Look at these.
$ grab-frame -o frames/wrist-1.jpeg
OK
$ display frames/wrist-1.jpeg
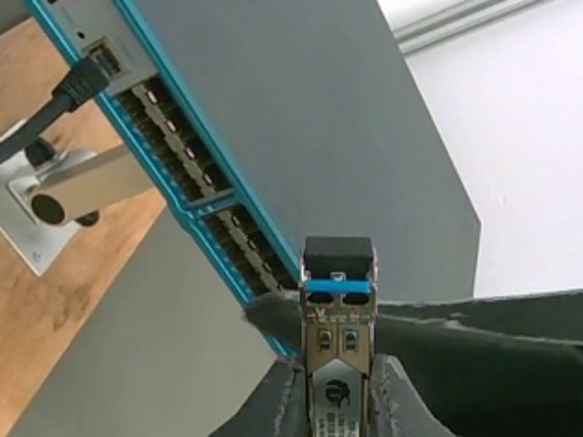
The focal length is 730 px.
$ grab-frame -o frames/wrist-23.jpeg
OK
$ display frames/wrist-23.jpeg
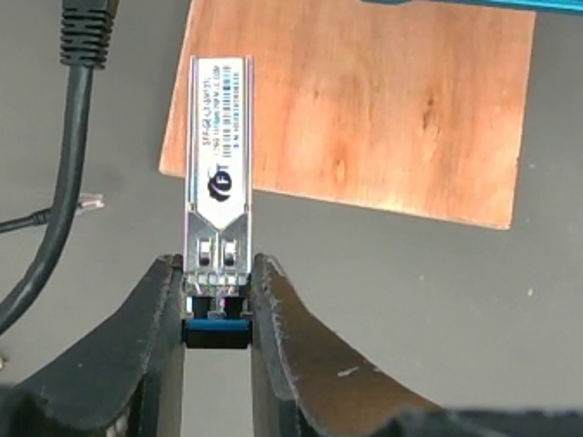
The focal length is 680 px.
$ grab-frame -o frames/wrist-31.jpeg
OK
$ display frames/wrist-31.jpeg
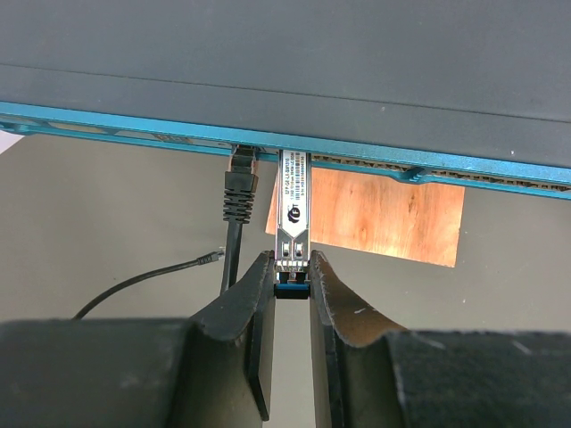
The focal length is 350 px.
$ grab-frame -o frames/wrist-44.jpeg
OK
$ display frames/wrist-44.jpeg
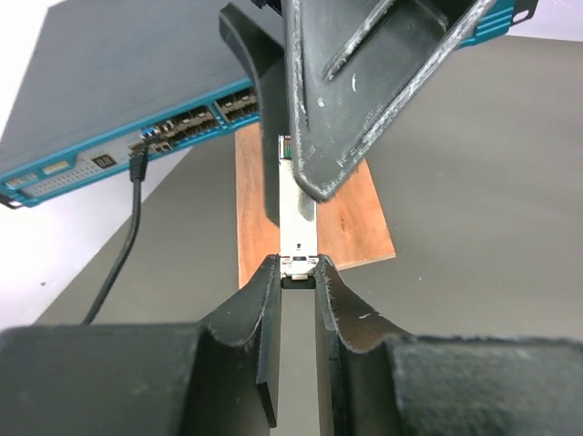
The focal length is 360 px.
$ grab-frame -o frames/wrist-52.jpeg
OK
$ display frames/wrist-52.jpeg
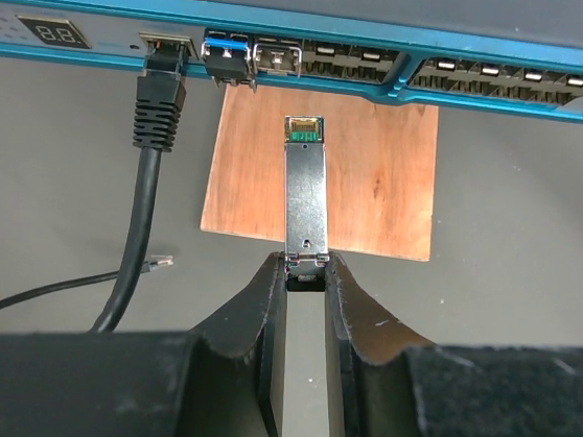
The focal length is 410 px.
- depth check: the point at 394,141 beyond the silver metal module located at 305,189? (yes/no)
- Yes
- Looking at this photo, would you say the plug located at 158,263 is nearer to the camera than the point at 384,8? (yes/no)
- No
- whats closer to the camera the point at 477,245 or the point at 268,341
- The point at 268,341
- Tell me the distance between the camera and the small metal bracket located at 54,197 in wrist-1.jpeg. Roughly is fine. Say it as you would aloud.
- Fifty-five centimetres
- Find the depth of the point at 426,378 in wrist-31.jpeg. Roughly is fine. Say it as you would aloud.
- Three centimetres
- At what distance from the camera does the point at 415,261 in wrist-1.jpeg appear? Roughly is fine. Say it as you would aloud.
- Forty-seven centimetres
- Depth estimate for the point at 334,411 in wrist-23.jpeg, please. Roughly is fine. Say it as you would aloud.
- Seven centimetres
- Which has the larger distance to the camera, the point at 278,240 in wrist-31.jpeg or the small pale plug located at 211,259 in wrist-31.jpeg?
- The small pale plug located at 211,259 in wrist-31.jpeg
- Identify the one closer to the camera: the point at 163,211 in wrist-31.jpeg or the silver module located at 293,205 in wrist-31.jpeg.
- The silver module located at 293,205 in wrist-31.jpeg
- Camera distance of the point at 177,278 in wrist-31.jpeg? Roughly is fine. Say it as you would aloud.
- Forty-three centimetres
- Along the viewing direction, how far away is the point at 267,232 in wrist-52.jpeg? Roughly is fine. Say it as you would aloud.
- Thirty-nine centimetres
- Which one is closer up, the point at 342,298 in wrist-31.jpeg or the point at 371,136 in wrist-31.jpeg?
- The point at 342,298 in wrist-31.jpeg
